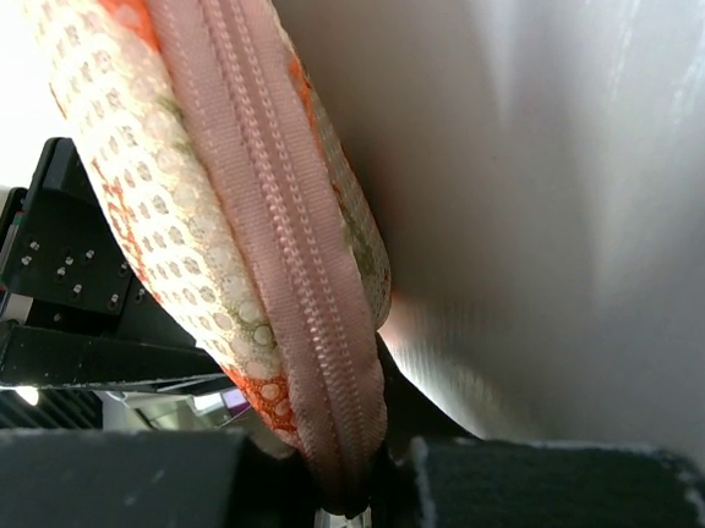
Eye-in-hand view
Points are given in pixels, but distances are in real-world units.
**The point at (273, 384) is how far from the point at (318, 160)?**
approx. 0.034 metres

**Work out how far the pink zipper at (276, 225) is from the camera's viewpoint.**
approx. 0.069 metres

**Report the depth value at the point at (348, 462).**
approx. 0.077 metres

